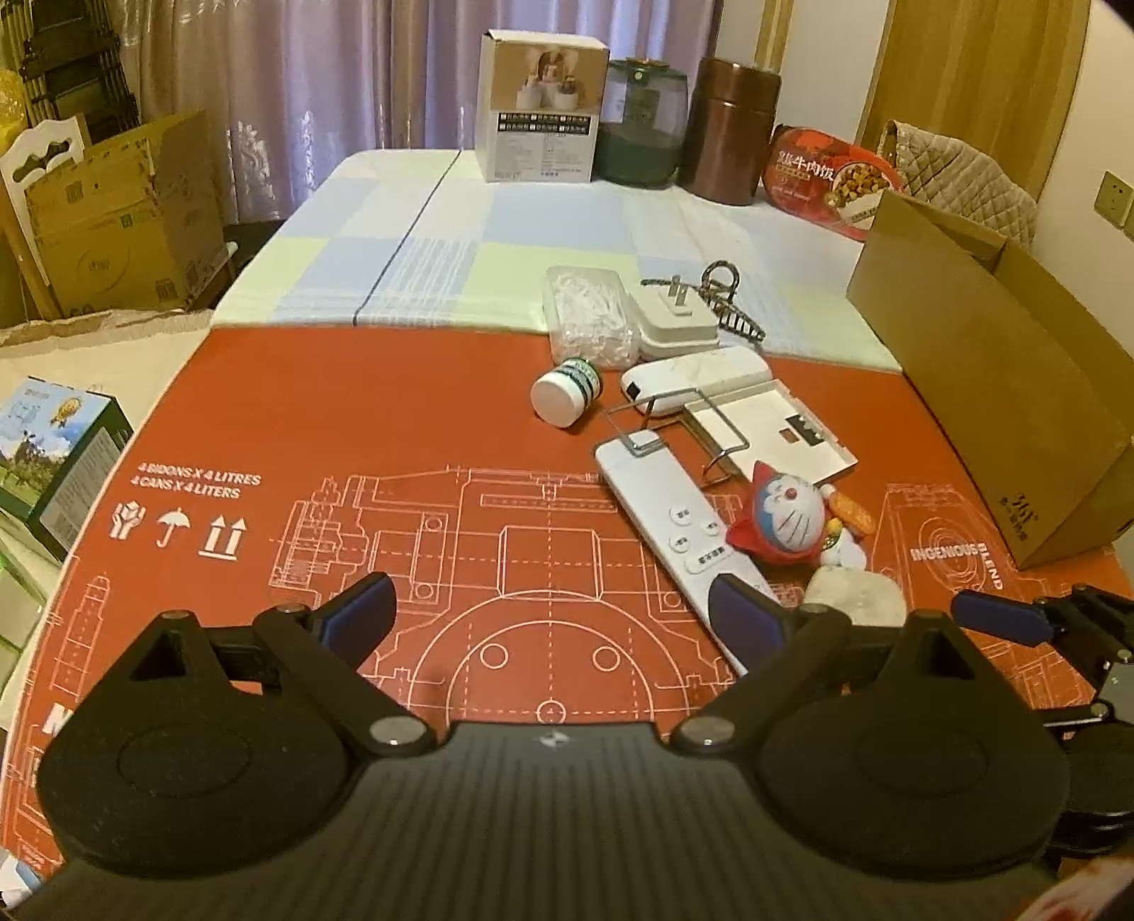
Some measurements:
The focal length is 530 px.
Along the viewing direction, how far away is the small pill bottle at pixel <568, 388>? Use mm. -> The camera is 288 mm from the small pill bottle at pixel <568, 388>.
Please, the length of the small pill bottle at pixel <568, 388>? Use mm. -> My estimate is 42 mm.
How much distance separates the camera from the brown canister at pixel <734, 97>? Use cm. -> It's 51.0 cm away.
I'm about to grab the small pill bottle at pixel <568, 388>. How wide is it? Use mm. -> 29 mm or so.
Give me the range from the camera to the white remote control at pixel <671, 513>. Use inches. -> Roughly 9.7 in.
